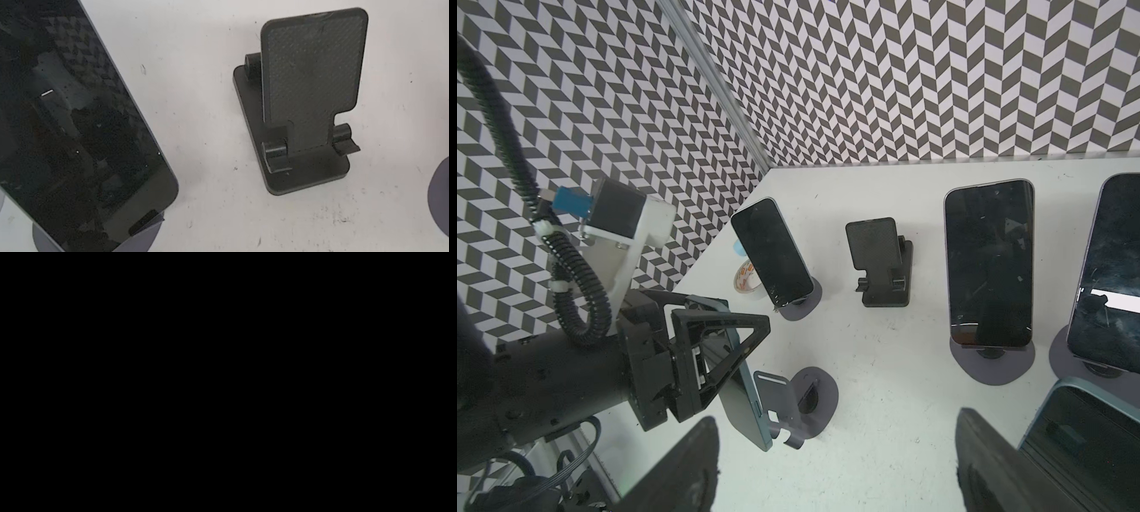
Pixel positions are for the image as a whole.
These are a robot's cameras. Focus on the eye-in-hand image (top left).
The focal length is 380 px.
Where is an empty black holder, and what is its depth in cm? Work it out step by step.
Location: (309, 86)
Edge pixels: (296, 16), (320, 183)
Size in pixels = √((320 - 296)² + (183 - 16)²) = 169 px
Real size ≈ 12.6 cm
Depth = focal length × real size / size in pixels = 380 × 12.6 / 169 = 28.3 cm
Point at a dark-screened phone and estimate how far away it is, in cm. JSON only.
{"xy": [5, 86], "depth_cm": 16.1}
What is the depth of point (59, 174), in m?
0.19
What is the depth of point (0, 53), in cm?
15.5
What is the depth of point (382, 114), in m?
0.35
